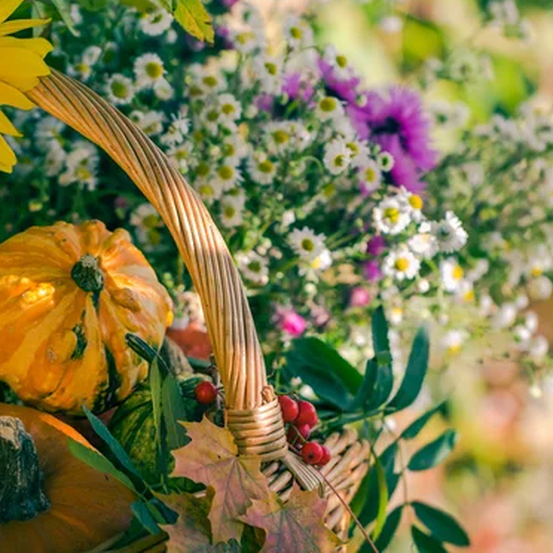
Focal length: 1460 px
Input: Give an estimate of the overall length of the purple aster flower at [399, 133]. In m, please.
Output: ~0.062 m
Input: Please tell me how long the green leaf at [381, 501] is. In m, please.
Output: ~0.036 m
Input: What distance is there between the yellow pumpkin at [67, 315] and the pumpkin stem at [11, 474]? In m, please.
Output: ~0.098 m
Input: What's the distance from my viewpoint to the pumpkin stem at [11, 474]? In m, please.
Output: ~0.643 m
